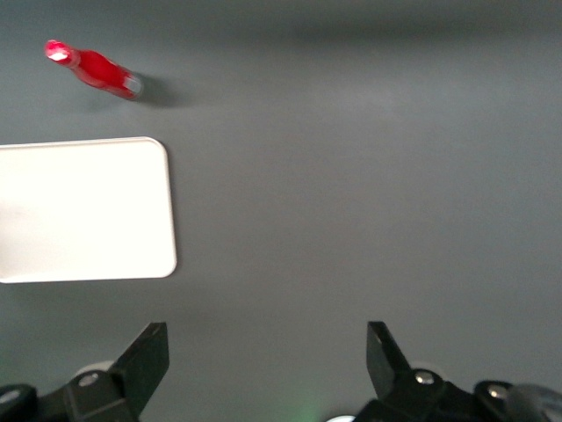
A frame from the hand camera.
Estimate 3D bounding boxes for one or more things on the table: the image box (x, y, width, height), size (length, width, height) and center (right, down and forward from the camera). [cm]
1. red bottle: [45, 40, 97, 59]; [5.8, 4.6, 16.8]; [-28.1, -21.2, 53.2] cm

